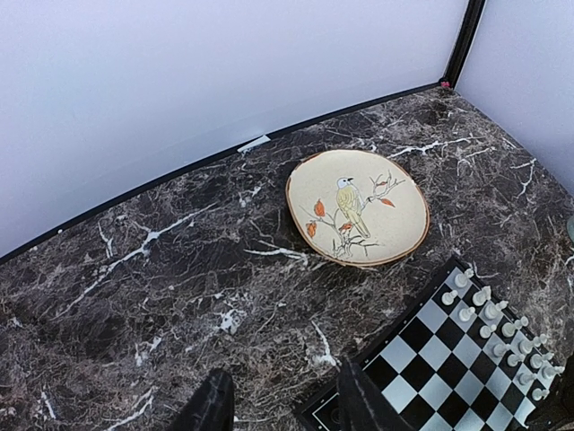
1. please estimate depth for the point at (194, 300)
From where the picture was taken, the point at (194, 300) is about 35.0 centimeters away.
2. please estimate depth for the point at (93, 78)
From where the picture was taken, the point at (93, 78) is about 31.0 centimeters away.
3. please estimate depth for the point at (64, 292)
From where the picture was taken, the point at (64, 292) is about 34.5 centimeters away.
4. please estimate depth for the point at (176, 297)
From where the picture was taken, the point at (176, 297) is about 35.1 centimeters away.
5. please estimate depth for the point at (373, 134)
From where the picture was taken, the point at (373, 134) is about 52.8 centimeters away.
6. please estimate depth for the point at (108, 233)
From where the picture was taken, the point at (108, 233) is about 40.2 centimeters away.
